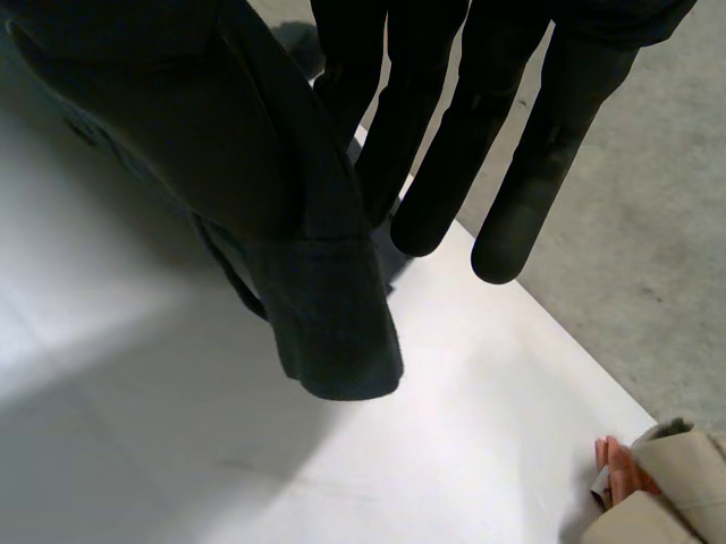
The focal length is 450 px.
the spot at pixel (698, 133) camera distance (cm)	49.7
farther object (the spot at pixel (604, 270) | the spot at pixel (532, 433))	spot at pixel (604, 270)
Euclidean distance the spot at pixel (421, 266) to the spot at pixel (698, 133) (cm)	35.4
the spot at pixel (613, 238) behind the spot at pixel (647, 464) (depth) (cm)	27.7
